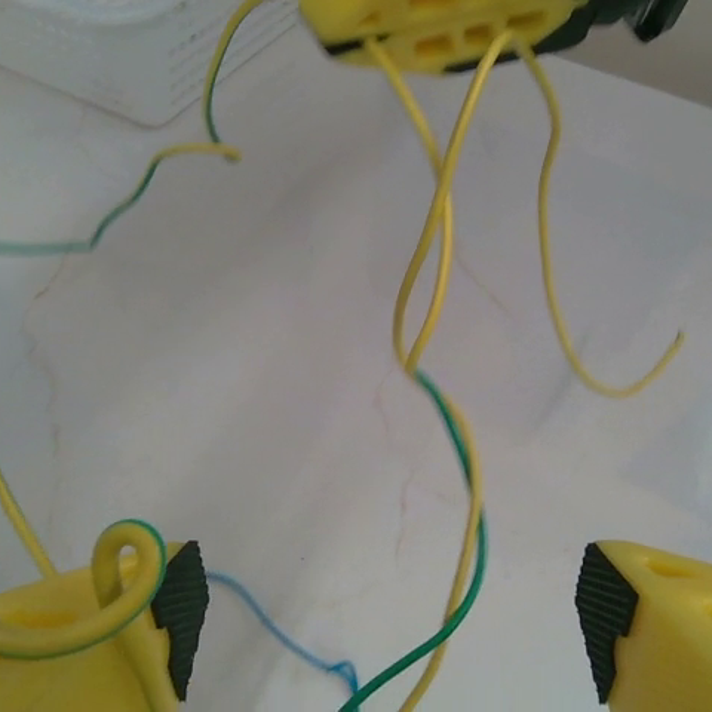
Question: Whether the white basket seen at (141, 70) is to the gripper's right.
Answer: No

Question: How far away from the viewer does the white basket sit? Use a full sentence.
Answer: The estimated depth of the white basket from the camera is 379 mm.

